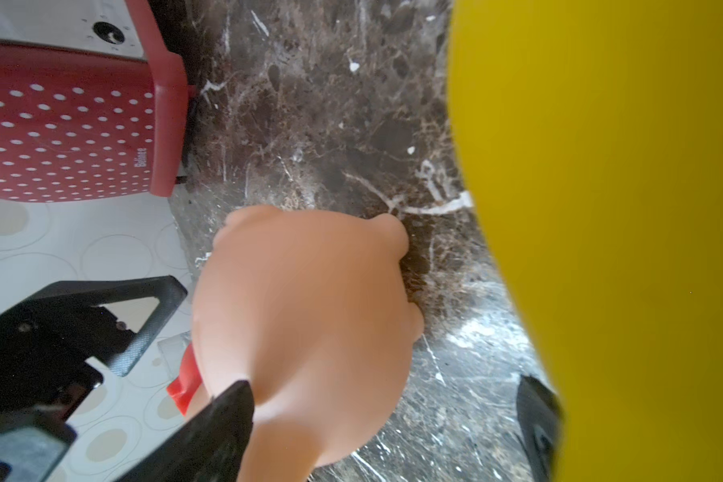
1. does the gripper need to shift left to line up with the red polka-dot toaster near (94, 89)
yes
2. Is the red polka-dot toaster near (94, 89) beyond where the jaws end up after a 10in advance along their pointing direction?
no
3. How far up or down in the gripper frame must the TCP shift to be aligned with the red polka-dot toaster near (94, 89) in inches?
I'd say 3.6in up.
